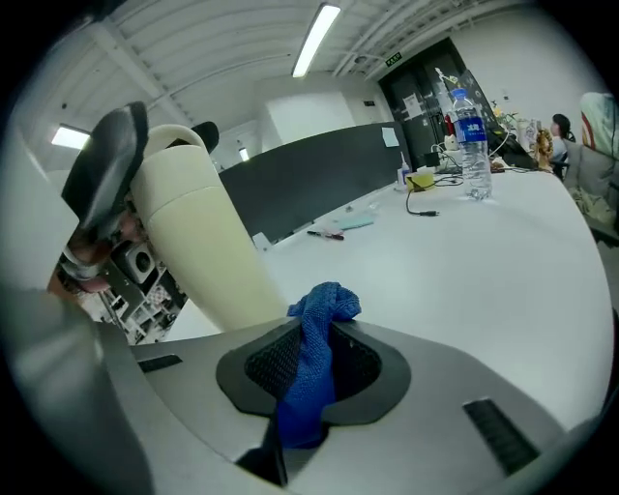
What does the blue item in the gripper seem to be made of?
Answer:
Soft woven fabric
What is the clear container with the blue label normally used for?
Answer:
Holding drinking water
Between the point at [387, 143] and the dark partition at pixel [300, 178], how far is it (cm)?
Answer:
36.2
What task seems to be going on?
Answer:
The gripper is holding a blue cloth at a white table, perhaps to move it or wipe with it.
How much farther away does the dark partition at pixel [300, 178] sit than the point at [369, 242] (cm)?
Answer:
16.2
